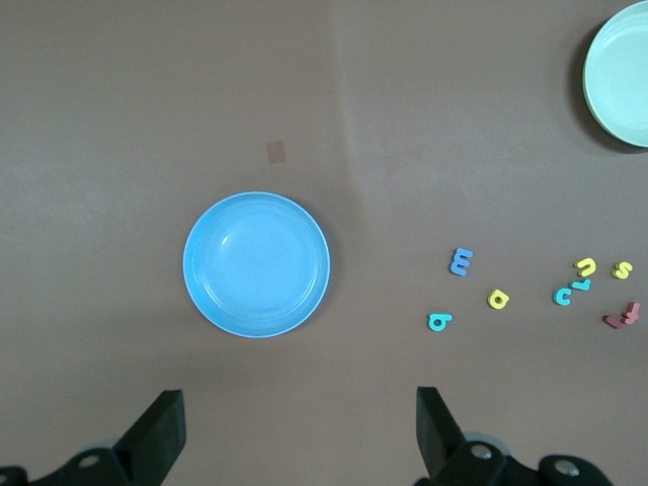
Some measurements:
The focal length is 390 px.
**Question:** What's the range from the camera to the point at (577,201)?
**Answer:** The z-distance from the camera to the point at (577,201) is 559 millimeters.

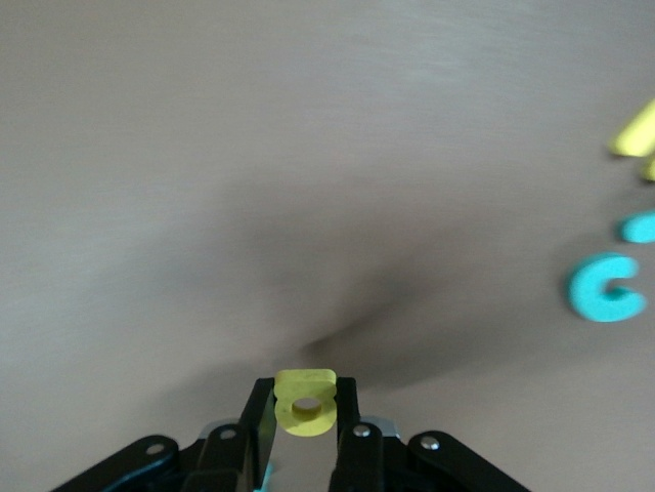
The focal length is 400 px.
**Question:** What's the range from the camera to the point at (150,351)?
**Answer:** The z-distance from the camera to the point at (150,351) is 178 millimeters.

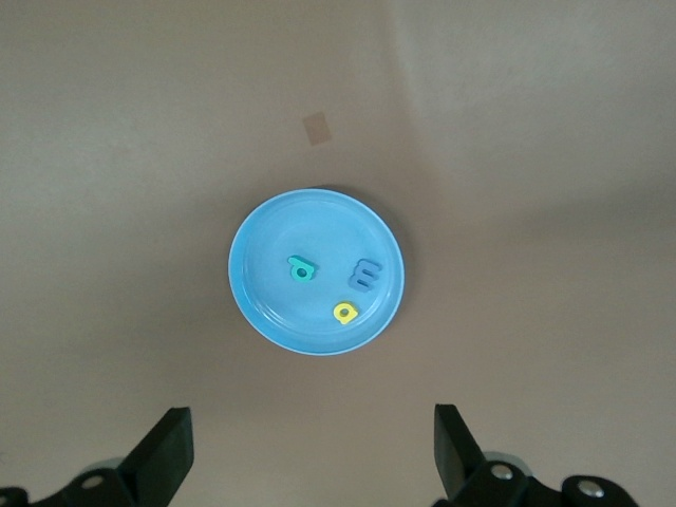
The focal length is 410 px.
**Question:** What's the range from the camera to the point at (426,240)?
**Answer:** The z-distance from the camera to the point at (426,240) is 457 millimeters.

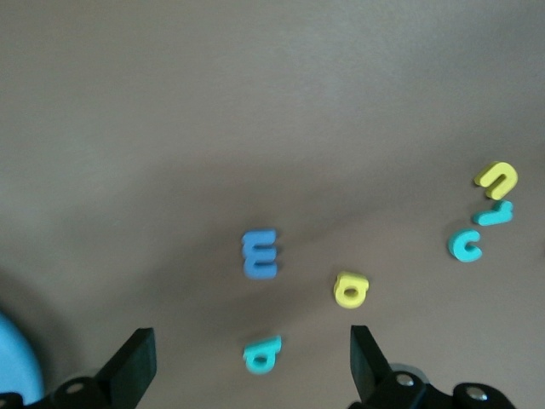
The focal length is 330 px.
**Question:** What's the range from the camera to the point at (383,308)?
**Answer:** The z-distance from the camera to the point at (383,308) is 271 millimeters.

